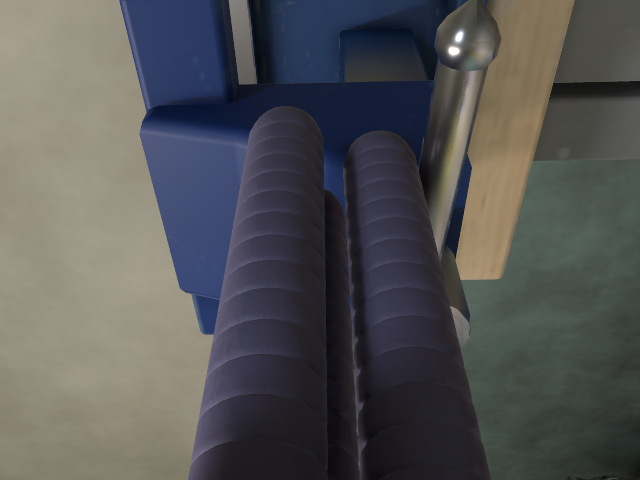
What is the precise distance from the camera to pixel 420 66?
22.8cm

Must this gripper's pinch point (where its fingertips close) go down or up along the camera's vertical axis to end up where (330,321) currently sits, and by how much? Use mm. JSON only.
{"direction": "down", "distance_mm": 35}

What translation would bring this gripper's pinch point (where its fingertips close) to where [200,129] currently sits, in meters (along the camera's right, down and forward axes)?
(-0.036, -0.012, 0.024)

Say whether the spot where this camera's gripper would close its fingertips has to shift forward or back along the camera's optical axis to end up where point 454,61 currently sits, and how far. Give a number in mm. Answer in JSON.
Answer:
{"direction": "back", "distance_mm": 32}

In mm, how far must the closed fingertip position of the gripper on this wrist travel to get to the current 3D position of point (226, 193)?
47

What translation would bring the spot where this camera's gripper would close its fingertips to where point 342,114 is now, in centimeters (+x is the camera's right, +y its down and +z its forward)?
(0.5, -1.7, 2.6)

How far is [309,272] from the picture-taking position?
0.287 ft

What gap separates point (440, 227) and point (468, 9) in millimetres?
50

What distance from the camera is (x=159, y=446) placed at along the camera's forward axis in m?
1.663

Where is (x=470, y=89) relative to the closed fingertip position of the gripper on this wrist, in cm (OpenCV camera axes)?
(2.8, -1.0, -2.8)

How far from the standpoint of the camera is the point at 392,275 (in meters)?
0.093

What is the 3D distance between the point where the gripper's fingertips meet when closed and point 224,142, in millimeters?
38

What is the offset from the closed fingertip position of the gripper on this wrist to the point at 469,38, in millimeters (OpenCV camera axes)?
(26, -17, -35)

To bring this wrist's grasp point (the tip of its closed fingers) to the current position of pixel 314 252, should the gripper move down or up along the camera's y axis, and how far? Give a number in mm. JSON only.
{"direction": "down", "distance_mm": 22}

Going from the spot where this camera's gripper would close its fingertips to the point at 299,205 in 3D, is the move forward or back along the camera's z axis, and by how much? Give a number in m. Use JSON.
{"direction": "back", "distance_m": 0.042}

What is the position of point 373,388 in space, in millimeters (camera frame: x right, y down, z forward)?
(8, 21, 80)

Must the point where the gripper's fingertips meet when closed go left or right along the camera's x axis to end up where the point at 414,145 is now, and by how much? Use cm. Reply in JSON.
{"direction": "right", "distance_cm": 2.4}

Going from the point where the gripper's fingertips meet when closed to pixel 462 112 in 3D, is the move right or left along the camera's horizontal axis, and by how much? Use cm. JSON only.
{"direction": "right", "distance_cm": 2.8}
